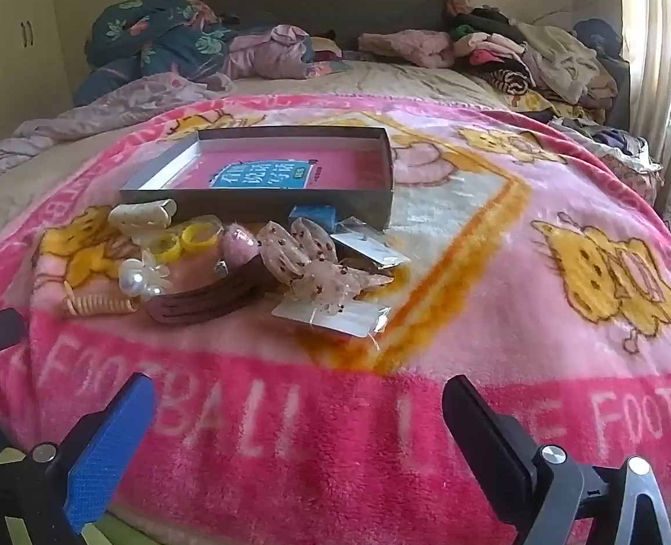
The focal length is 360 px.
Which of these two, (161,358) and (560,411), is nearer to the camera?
(560,411)

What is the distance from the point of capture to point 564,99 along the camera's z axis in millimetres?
1322

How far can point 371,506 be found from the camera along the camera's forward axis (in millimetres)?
167

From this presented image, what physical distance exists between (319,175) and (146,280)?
25.6 cm

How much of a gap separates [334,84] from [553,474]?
1229 millimetres

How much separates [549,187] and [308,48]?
1122mm

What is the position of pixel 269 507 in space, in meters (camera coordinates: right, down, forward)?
(-0.034, 0.135, 0.169)

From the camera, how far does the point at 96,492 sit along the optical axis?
60 mm

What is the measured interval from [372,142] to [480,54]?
1385 millimetres

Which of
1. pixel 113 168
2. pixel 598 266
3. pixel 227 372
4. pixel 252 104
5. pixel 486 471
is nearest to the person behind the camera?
pixel 486 471

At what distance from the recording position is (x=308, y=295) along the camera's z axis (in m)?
0.239

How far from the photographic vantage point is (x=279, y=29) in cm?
115.4

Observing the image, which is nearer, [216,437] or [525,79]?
[216,437]

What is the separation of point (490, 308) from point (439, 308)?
4.3 cm

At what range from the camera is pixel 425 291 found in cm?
27.8

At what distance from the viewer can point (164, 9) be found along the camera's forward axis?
1.105 metres

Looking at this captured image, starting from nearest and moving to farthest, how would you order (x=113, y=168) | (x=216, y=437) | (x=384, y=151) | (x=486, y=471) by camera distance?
(x=486, y=471)
(x=216, y=437)
(x=384, y=151)
(x=113, y=168)

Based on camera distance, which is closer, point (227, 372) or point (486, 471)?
point (486, 471)

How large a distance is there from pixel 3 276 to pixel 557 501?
51.5 cm

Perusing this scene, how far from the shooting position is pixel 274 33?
1.158 meters

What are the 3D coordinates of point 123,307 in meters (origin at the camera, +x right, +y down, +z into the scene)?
(-0.173, 0.028, 0.253)

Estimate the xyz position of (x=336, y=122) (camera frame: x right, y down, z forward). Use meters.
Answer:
(0.006, -0.284, 0.634)

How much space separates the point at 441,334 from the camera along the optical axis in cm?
24.7
